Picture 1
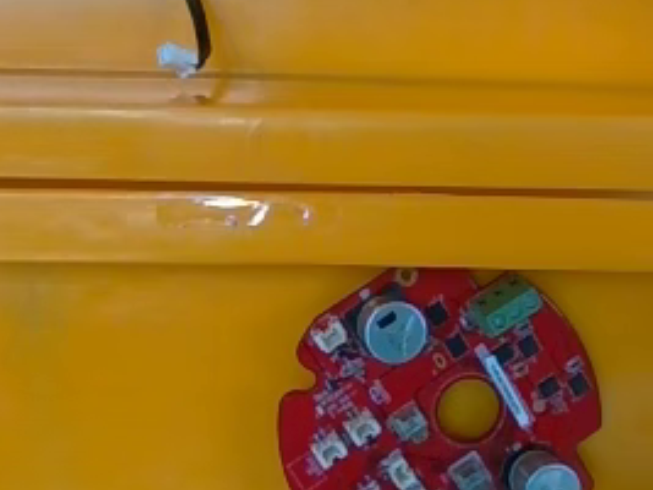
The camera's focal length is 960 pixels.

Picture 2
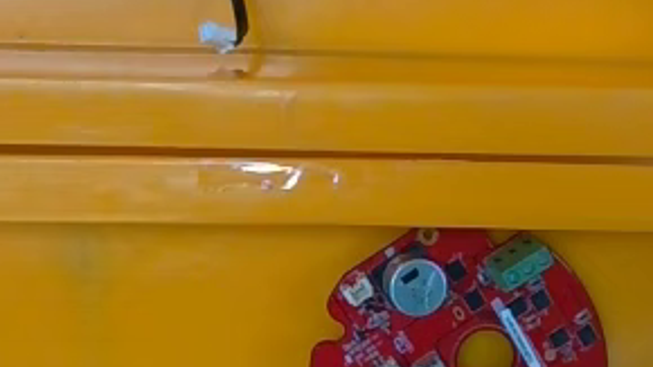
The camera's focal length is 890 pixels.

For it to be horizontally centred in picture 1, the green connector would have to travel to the left.
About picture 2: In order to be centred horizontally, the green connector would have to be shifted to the left.
